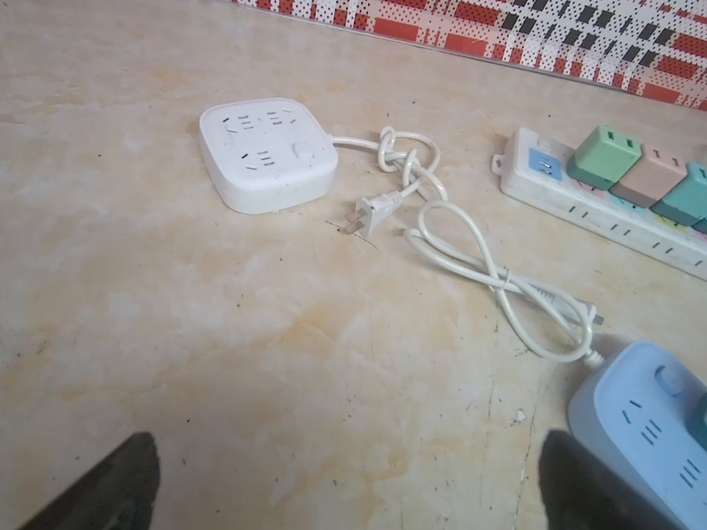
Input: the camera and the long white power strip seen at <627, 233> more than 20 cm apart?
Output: yes
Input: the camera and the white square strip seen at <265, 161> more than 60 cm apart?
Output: no
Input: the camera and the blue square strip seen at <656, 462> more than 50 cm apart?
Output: no
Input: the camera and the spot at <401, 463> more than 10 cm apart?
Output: yes
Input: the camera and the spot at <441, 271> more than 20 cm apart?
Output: yes
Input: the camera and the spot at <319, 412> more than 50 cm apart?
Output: no
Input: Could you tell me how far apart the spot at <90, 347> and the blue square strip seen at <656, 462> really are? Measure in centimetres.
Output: 33.2 cm
